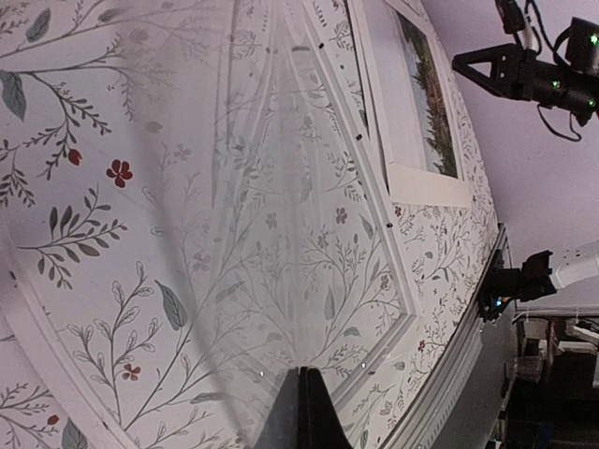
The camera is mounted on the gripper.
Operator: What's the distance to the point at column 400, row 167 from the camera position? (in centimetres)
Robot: I'd say 37.8 centimetres.
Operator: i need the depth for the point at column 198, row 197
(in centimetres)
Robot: It's 21.0 centimetres away.
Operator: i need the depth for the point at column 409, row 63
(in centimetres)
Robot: The point at column 409, row 63 sits about 45.3 centimetres away.
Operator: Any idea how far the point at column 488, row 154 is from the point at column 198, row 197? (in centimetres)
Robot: Roughly 72.9 centimetres in a straight line.
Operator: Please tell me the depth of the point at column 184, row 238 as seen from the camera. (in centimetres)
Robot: Looks like 20.1 centimetres.
